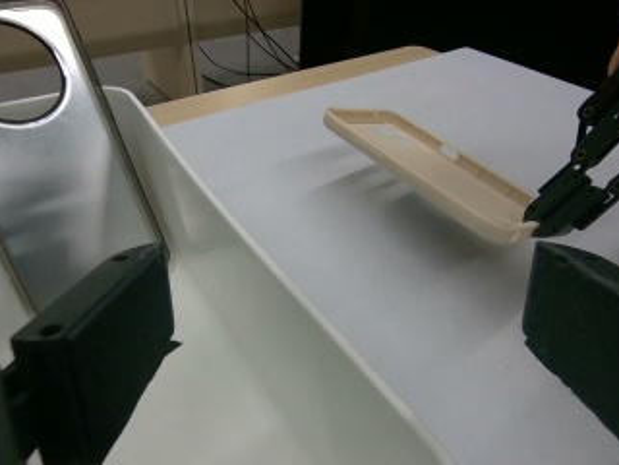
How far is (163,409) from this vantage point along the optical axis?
0.200 metres

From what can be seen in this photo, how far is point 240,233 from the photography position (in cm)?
15.9

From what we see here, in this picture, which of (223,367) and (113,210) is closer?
(223,367)

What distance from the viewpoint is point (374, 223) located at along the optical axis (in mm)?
315

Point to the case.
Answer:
[432,171]

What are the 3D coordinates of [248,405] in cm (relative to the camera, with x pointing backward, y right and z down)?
(-20.4, -3.0, 8.4)

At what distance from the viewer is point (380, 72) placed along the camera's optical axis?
548mm

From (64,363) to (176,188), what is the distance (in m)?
0.161

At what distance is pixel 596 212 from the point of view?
0.220 meters

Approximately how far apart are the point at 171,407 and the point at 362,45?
1484 millimetres

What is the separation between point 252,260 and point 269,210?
0.166m

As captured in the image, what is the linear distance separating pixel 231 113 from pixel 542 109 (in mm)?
361

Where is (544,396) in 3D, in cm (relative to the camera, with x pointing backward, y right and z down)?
(-21.6, 12.2, 8.5)

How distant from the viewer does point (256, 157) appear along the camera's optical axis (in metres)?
0.377

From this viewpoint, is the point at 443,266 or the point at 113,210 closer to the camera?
the point at 113,210

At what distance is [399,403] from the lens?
110 millimetres

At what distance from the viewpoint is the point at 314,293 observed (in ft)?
0.855

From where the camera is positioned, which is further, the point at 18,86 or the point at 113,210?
the point at 18,86
